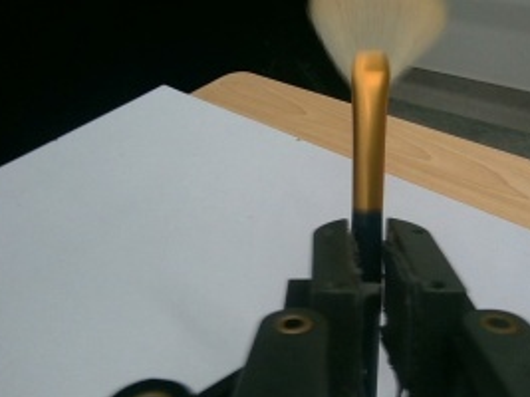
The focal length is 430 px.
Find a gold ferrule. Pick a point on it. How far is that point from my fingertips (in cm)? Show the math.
Where the fingertips would meet: pixel (360, 263), depth ≈ 11.2 cm
Gold ferrule: pixel (370, 74), depth ≈ 8.9 cm
Ahead = object depth - fingertip depth = 8.9 - 11.2 = -2.3 cm
Right of the fingertips ≈ 0.0 cm
Down from the fingertips ≈ -4.0 cm
Distance = √(ahead² + right² + down²) = √((-2.3)² + 0.0² + (-4.0)²) = 4.6 cm
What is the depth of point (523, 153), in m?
1.38
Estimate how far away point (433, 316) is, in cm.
7.6
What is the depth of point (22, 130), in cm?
73.4
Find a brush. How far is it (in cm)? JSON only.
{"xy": [376, 32], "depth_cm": 9.0}
